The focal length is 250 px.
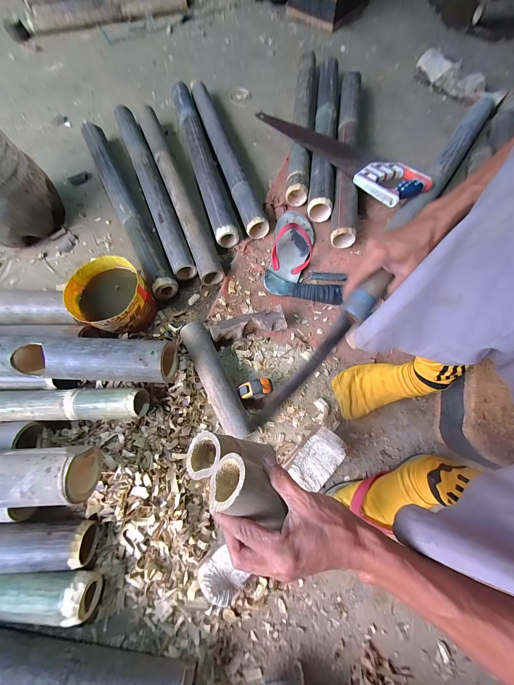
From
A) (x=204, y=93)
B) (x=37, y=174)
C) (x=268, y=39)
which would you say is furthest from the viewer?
(x=268, y=39)

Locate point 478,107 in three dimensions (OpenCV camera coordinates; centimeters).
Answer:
(57.9, -61.4, 64.0)

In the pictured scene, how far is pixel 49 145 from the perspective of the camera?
791mm

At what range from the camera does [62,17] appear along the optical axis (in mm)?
1003

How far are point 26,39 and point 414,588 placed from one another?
6.647 ft

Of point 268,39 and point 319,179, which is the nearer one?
point 319,179

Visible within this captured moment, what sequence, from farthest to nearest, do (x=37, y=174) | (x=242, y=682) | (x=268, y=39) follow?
(x=268, y=39) > (x=37, y=174) > (x=242, y=682)

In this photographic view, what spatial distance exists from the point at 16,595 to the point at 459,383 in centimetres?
76.8

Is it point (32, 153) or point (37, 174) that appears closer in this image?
point (37, 174)

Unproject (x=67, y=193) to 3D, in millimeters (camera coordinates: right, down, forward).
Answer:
(-549, -432, 709)

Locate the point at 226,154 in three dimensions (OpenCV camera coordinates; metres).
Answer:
(-0.082, -0.500, 0.651)

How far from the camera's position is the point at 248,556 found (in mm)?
225

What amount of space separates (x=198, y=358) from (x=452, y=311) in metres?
0.399

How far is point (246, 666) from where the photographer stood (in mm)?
375

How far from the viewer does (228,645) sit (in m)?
0.383

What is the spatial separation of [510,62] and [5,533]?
167.5 cm

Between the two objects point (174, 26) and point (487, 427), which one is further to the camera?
point (174, 26)

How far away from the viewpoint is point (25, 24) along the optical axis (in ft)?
3.362

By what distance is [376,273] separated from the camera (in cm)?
33.5

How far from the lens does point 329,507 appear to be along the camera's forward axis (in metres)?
0.228

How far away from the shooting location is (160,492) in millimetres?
432

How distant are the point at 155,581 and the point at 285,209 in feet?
2.649
